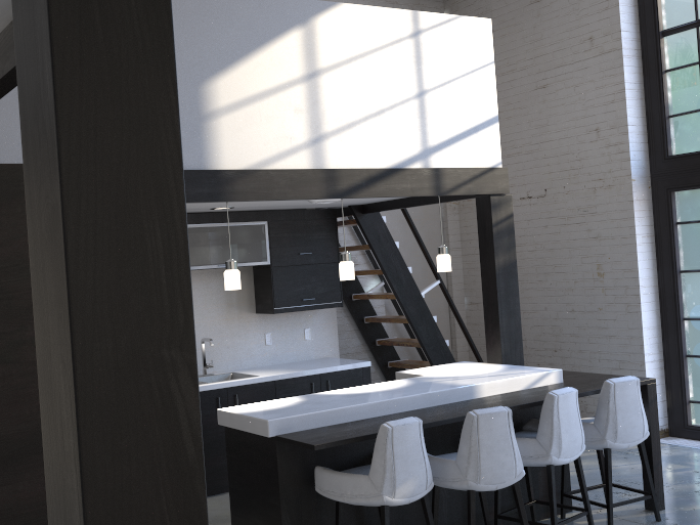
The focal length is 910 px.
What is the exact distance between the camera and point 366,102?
6090 mm

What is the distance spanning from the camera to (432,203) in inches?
292

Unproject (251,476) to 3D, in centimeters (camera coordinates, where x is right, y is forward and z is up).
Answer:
(-57, 520, -123)

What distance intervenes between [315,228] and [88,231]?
713cm

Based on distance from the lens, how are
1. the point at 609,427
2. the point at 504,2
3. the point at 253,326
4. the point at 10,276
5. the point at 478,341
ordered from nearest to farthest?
1. the point at 10,276
2. the point at 609,427
3. the point at 253,326
4. the point at 504,2
5. the point at 478,341

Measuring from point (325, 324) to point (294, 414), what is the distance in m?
3.59

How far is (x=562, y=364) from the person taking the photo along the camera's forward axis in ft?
29.7

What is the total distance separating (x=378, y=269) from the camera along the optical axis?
8.69 m

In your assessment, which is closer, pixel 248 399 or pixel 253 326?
pixel 248 399

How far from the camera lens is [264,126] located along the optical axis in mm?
5631

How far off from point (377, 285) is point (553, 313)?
1771mm

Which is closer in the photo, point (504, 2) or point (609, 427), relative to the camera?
point (609, 427)

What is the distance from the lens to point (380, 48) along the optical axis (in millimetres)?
6169

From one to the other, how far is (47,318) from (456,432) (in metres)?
4.77

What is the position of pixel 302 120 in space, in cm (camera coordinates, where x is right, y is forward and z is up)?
(-31, 579, 91)

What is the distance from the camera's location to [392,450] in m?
4.71

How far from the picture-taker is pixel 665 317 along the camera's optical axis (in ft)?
27.4

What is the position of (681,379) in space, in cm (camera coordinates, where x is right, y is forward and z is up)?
(294, 827, -104)

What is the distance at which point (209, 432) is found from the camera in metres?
7.14

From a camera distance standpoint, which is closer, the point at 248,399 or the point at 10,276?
the point at 10,276

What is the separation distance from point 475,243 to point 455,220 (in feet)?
1.17

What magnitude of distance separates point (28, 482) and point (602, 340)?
6.67 meters

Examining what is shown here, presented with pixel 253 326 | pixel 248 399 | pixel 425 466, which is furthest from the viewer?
pixel 253 326
